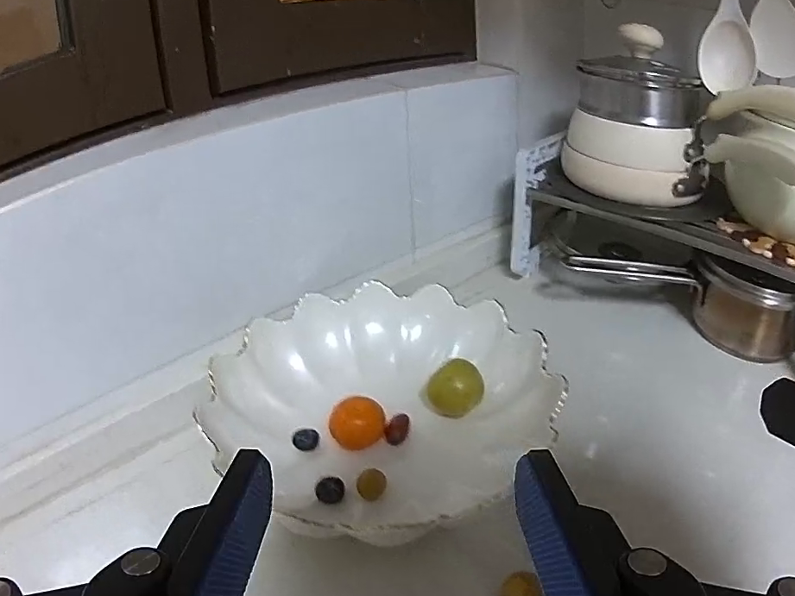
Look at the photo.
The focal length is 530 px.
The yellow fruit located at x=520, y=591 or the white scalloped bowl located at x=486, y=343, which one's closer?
the yellow fruit

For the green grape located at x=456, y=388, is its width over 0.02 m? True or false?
true

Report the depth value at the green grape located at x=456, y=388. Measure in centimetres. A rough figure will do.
43 cm

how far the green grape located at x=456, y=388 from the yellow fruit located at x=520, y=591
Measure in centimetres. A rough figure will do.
18 cm

